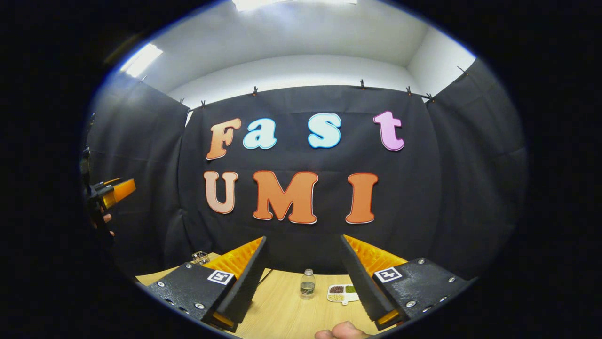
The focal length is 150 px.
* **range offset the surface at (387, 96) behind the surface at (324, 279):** 11 centimetres
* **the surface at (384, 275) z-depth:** 5 centimetres
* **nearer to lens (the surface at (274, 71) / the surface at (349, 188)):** The surface at (349, 188)
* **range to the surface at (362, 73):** 76 centimetres
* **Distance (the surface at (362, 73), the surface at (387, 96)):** 31 centimetres
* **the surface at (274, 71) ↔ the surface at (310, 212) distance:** 109 centimetres
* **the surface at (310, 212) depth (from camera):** 62 centimetres
